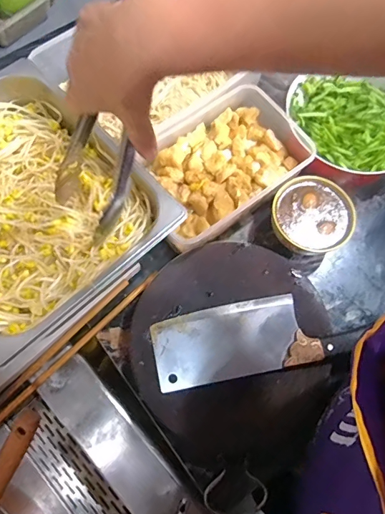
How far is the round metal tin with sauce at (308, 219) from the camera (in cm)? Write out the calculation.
Endpoints: (283, 256), (351, 198)
Physical span ≈ 12.2 cm
Span in pixels = sqrt((351 - 283)^2 + (256 - 198)^2) = 89 px
Focal length ≈ 420 px
Depth = focal length * physical span / span in pixels = 420 * 12.2 / 89 = 57.6 cm
